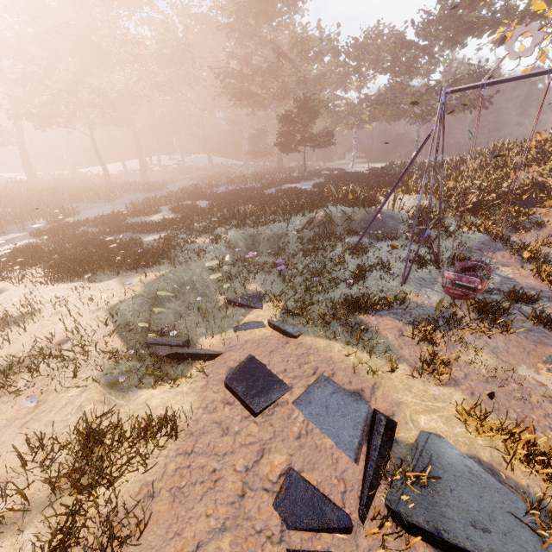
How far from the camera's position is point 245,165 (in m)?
70.0

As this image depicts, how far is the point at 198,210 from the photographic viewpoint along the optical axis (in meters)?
20.9

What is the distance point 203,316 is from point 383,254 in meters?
8.82

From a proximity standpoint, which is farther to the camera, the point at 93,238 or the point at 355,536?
the point at 93,238

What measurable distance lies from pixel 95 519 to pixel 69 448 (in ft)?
4.84

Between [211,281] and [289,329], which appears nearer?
[289,329]

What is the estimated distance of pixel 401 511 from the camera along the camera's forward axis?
3.81 metres

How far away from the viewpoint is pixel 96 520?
14.1 feet

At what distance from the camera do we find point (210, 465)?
5.03m

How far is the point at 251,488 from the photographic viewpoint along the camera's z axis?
15.1 ft

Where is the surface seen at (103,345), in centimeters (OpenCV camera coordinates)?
(-475, 191, 758)

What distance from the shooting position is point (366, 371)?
666 cm

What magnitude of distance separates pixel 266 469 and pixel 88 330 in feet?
21.2

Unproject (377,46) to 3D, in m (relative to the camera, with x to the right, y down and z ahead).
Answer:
(15.05, -34.15, 41.00)

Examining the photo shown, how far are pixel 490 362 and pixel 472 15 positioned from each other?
4566 cm

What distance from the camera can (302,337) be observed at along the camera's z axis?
8.09 m

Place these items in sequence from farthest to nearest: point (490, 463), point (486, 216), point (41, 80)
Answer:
point (41, 80) → point (486, 216) → point (490, 463)

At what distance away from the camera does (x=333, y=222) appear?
17.2 meters

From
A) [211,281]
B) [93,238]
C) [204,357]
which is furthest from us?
[93,238]

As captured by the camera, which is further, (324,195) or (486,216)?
(324,195)

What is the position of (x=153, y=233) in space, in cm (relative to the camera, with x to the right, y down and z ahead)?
(-778, -272, 1759)

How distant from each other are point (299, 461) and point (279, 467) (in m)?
0.38

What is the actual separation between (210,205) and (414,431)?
71.5 ft
